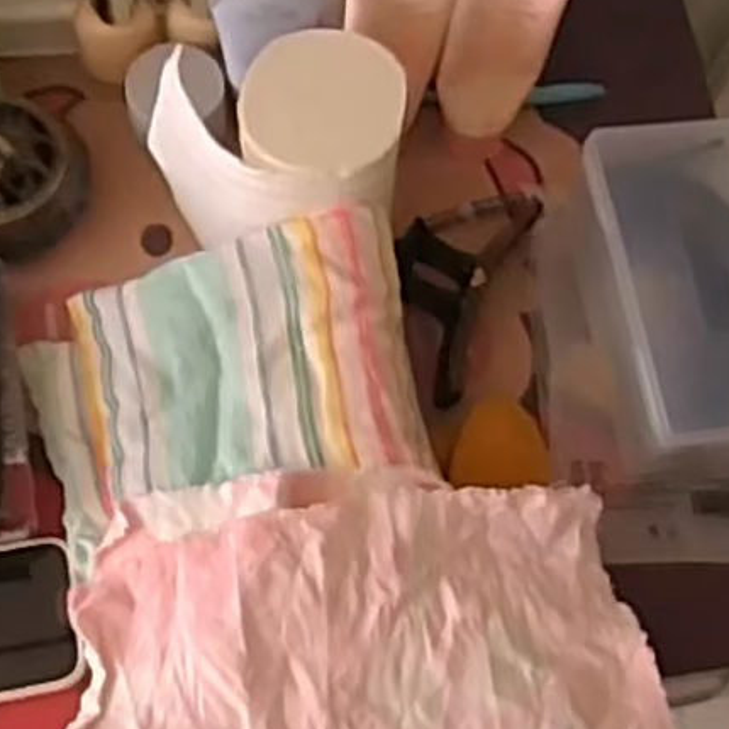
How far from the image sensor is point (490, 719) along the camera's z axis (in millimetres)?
484

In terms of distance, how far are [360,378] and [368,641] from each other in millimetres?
121

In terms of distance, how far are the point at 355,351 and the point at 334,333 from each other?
1.3 centimetres

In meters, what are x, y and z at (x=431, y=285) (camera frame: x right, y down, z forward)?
(0.036, -0.043, 0.639)

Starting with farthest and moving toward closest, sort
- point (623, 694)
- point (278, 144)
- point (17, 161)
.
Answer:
point (17, 161) > point (278, 144) > point (623, 694)

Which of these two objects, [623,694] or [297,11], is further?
[297,11]

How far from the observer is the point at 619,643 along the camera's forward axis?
506 millimetres

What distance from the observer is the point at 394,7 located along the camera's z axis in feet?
1.908

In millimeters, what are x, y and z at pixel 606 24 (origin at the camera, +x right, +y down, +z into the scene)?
(158, -223, 774)

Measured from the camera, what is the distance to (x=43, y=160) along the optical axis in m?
0.616

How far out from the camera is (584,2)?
79.1 cm

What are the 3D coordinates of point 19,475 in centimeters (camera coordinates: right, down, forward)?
(-16.7, 5.4, 56.5)

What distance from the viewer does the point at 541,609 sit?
20.32 inches

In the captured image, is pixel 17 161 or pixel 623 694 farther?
pixel 17 161

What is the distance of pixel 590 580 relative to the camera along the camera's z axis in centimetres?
53.5

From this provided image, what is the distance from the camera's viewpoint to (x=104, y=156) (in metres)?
0.660

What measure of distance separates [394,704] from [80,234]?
1.040 feet

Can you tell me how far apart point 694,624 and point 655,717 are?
0.562 feet

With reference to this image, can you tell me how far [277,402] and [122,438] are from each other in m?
0.080

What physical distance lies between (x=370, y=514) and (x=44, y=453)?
18.3 cm

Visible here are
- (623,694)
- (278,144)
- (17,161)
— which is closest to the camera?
(623,694)

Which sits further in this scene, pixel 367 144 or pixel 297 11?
pixel 297 11

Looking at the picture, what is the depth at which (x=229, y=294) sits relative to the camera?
0.565 m
